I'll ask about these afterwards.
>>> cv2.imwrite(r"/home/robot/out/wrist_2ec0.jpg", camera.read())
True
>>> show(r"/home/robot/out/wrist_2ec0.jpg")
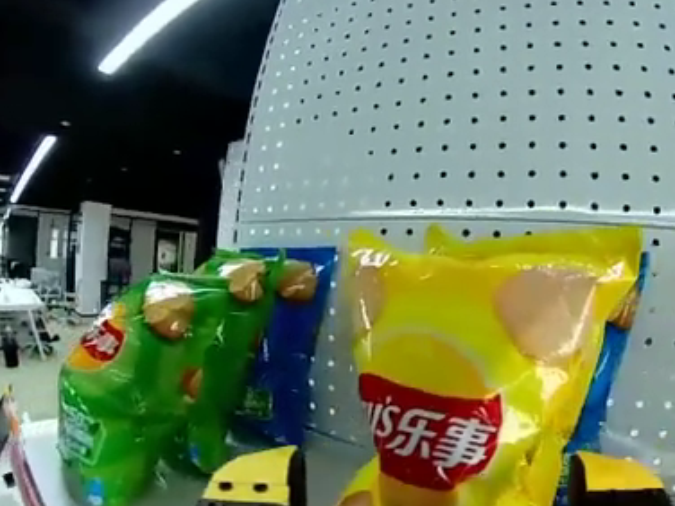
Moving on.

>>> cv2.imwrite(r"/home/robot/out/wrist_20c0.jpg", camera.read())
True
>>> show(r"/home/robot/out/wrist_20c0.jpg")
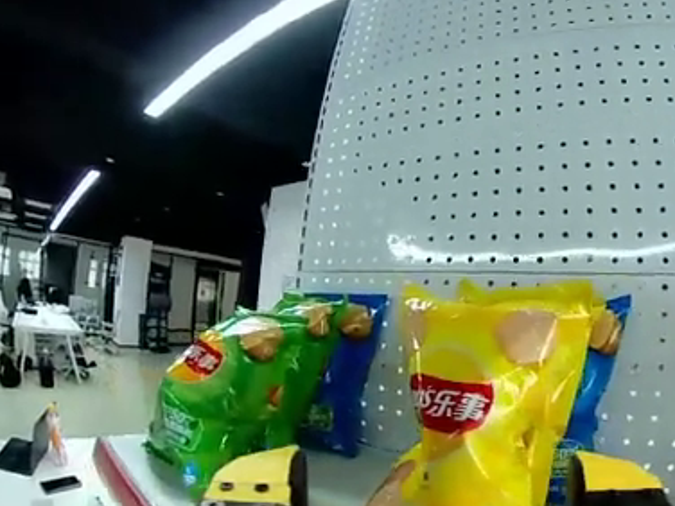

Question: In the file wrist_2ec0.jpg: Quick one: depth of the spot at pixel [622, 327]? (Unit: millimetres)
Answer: Approx. 181 mm

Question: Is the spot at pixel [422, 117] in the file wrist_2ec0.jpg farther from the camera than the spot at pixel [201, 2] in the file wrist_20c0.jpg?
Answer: No

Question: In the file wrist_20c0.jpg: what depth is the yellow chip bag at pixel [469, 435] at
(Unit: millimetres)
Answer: Approx. 151 mm

